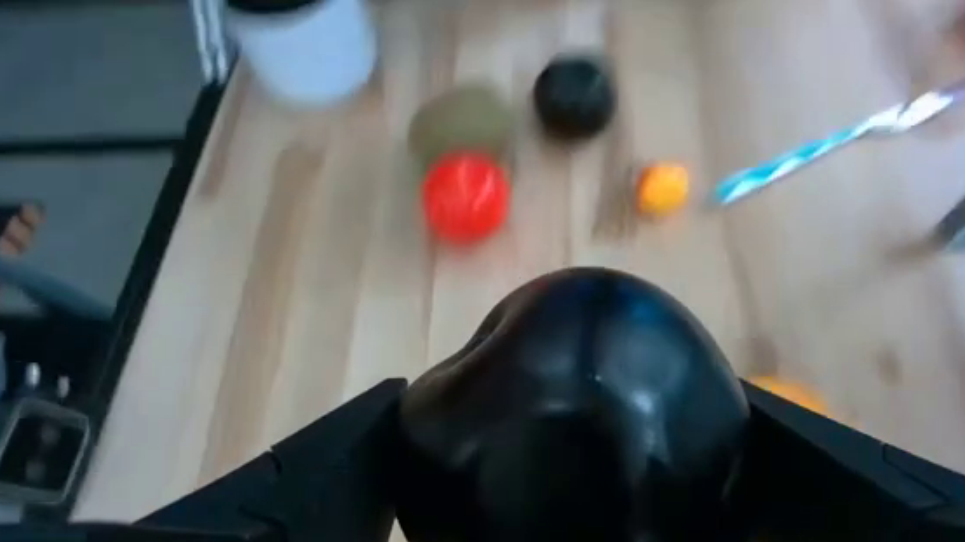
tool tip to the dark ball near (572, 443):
3.4 centimetres
